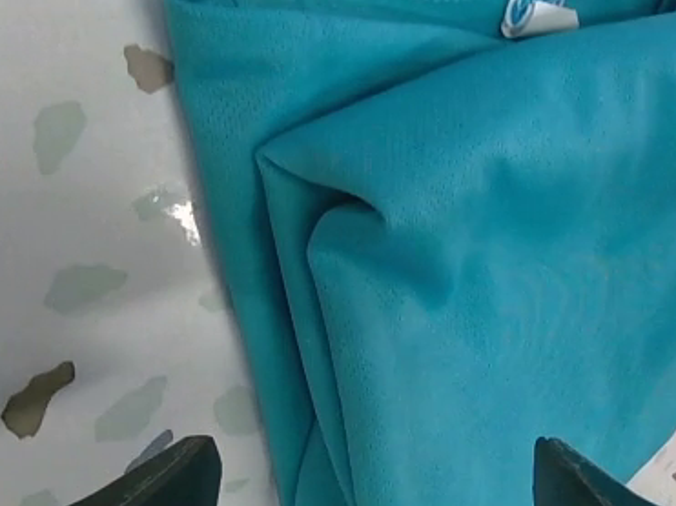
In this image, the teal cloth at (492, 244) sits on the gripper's right.
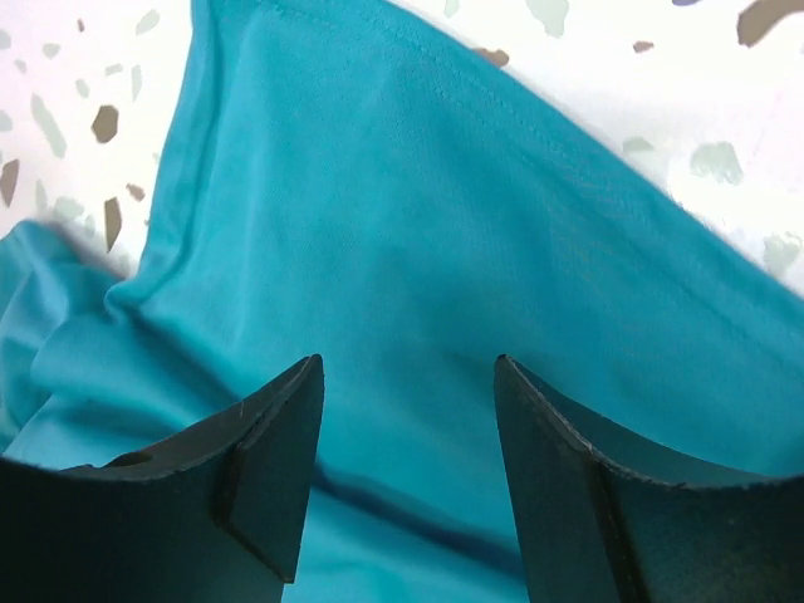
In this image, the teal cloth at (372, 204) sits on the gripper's left.
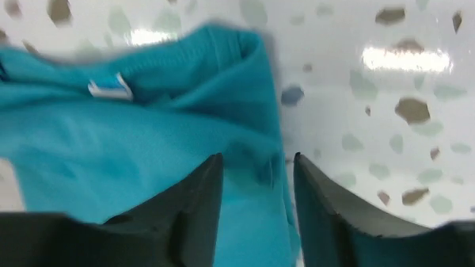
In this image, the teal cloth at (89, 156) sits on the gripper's left.
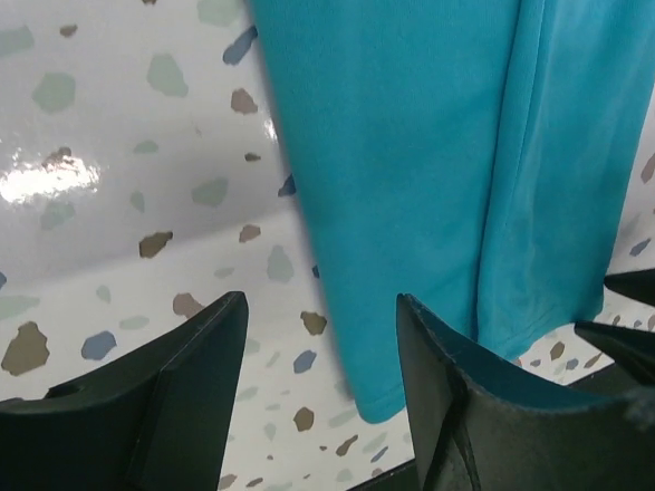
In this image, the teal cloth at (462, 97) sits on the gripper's right.
